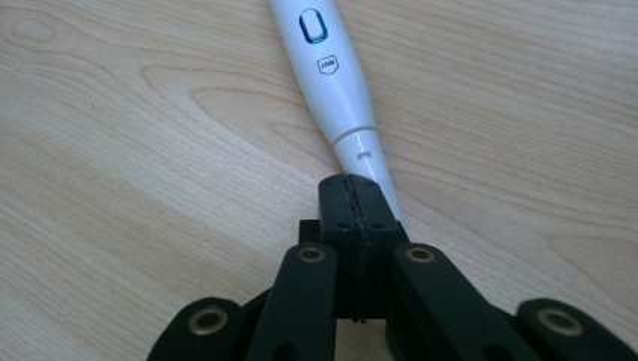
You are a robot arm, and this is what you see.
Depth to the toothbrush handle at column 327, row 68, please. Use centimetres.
12.1
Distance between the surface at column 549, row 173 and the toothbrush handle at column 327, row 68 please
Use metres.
0.090
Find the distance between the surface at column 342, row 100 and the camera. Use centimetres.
11.8
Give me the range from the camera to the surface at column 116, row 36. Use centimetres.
15.5
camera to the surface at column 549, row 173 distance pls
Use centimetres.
11.9
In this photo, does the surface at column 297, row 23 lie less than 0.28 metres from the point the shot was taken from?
Yes
